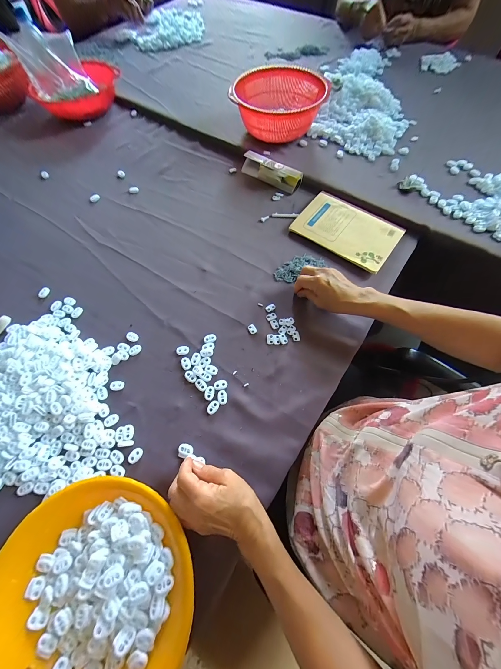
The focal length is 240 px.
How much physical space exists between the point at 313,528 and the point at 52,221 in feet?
2.700

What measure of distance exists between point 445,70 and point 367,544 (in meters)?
1.386

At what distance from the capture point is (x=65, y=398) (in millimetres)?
383

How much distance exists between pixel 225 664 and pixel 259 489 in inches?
13.39

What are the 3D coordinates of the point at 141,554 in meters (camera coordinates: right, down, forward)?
(-0.134, 0.269, 0.291)

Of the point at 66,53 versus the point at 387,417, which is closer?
the point at 387,417

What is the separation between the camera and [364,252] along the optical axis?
494 mm

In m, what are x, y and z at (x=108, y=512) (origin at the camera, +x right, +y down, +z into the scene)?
(-0.189, 0.236, 0.316)

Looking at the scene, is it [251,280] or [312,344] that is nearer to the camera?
[312,344]

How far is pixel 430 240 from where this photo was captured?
1.706 feet

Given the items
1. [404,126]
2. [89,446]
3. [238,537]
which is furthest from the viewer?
[404,126]

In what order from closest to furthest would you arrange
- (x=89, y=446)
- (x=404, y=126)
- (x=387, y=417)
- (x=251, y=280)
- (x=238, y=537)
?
(x=238, y=537) → (x=387, y=417) → (x=89, y=446) → (x=251, y=280) → (x=404, y=126)

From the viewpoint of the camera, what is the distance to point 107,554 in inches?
11.54

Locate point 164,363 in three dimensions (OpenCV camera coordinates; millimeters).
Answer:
(-151, 51, 419)

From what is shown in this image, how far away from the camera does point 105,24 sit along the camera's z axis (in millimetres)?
1066

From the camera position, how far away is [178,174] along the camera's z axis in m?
0.622

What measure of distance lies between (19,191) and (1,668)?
2.938ft

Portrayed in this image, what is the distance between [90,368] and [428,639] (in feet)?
1.576

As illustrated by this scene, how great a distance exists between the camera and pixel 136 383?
40.7 centimetres

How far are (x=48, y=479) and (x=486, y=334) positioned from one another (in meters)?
0.655

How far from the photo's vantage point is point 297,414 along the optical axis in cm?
37.4

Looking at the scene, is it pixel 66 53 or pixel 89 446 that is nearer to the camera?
pixel 89 446

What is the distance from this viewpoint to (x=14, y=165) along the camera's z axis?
691 mm
